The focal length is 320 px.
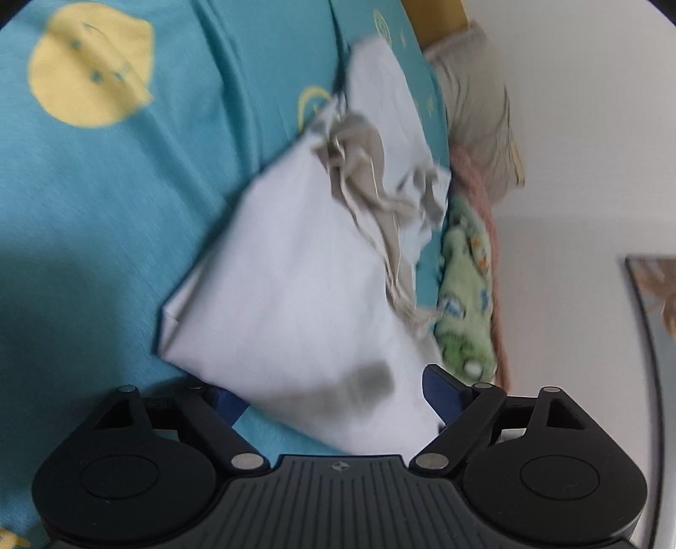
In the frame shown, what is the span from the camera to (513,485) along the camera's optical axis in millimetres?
48

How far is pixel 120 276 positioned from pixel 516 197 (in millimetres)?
1504

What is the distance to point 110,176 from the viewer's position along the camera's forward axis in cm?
9.0

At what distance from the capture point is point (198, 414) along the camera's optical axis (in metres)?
0.078

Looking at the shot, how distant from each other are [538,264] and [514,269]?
0.115 metres

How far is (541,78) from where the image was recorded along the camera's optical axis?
775 millimetres

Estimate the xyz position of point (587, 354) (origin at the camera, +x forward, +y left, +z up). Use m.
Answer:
(0.802, -0.822, -0.199)

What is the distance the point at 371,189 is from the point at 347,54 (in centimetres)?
18.6

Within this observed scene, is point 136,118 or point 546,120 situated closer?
point 136,118

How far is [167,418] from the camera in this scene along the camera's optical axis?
0.083 meters

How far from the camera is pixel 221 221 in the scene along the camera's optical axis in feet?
0.443

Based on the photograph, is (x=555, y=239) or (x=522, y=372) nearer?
(x=522, y=372)

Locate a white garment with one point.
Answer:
[287, 275]

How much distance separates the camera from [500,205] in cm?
129.9

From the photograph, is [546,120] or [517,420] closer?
[517,420]

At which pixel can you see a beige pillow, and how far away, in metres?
(476,105), 0.794 metres

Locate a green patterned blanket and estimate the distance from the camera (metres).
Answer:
(464,295), 0.705 metres

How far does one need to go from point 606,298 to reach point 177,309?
1.312m

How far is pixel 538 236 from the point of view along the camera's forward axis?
1.195 meters

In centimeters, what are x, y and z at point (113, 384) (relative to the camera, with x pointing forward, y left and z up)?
(9.1, 8.5, -3.4)

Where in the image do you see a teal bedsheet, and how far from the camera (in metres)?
(127, 211), 0.098 metres

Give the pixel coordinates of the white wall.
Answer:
(592, 127)
